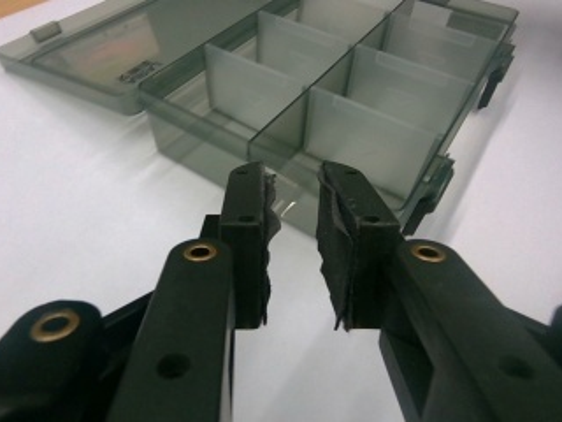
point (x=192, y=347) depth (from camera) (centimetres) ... 5
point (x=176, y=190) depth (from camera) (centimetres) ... 19
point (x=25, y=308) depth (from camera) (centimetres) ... 14
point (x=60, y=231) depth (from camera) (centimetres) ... 17
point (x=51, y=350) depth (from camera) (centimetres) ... 5
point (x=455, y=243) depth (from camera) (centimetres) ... 18
